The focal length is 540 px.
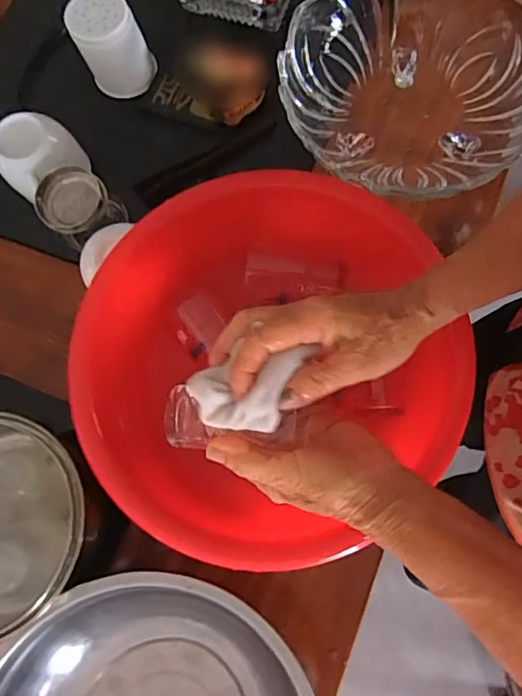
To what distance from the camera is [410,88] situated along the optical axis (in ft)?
1.724

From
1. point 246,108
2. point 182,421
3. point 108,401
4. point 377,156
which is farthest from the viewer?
point 246,108

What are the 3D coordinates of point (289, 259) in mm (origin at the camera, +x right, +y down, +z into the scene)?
(28, -80, 476)

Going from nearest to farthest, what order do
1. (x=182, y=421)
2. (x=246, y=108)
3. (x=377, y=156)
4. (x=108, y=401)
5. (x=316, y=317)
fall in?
(x=316, y=317) < (x=182, y=421) < (x=108, y=401) < (x=377, y=156) < (x=246, y=108)

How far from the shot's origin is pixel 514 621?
27.8cm

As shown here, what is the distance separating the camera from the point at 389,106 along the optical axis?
52.5 centimetres

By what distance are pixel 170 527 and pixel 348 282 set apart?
25.0 centimetres

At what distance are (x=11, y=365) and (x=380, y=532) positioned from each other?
15.55 inches

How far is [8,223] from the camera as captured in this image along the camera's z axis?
0.563m

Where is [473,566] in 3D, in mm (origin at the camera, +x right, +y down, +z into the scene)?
(122, 124, 297)

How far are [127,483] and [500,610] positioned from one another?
26.9 centimetres

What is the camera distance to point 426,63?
0.513m

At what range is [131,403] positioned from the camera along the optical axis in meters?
0.452

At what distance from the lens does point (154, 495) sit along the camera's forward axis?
41.8 cm

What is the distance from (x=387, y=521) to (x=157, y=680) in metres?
0.283

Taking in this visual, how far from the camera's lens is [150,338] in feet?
1.540

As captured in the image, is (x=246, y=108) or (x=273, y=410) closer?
(x=273, y=410)

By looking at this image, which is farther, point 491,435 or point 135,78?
point 135,78

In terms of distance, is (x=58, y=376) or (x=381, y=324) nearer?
(x=381, y=324)

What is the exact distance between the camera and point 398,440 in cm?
44.2

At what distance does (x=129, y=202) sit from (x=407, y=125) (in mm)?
289

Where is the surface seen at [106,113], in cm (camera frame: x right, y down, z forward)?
(-15.5, -24.3, 57.3)

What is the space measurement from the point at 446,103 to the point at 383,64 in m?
0.079
